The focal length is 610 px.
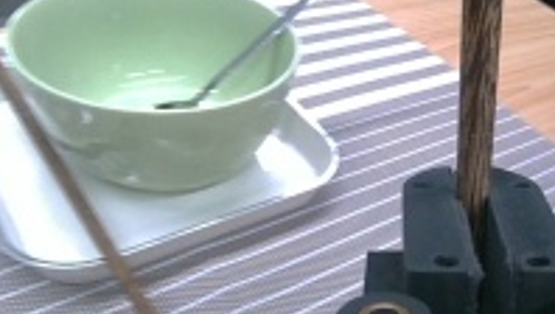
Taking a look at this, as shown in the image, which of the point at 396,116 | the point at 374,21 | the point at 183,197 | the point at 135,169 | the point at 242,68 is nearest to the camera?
the point at 135,169

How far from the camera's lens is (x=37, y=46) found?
0.298 metres

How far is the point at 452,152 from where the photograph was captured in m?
0.349

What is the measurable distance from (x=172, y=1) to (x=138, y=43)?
28mm

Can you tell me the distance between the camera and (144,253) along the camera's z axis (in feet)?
0.854

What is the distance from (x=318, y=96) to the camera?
15.03 inches

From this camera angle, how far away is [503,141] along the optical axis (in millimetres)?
362

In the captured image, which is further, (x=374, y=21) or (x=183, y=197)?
(x=374, y=21)

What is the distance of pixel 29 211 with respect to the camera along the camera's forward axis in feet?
0.949

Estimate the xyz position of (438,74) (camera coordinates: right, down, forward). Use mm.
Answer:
(113, -58, 418)

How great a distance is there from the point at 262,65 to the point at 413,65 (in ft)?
0.468

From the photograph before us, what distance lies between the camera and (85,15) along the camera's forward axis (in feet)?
1.047

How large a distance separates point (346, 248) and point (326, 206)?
0.096 ft

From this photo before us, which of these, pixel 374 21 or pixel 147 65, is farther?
pixel 374 21

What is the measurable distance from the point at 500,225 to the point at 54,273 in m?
0.207

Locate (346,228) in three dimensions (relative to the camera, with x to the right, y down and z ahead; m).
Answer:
(0.034, 0.035, 0.295)

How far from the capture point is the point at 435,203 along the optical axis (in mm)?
93

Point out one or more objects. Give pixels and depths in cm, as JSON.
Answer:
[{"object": "thin pale stick", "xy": [82, 211], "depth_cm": 26.2}]
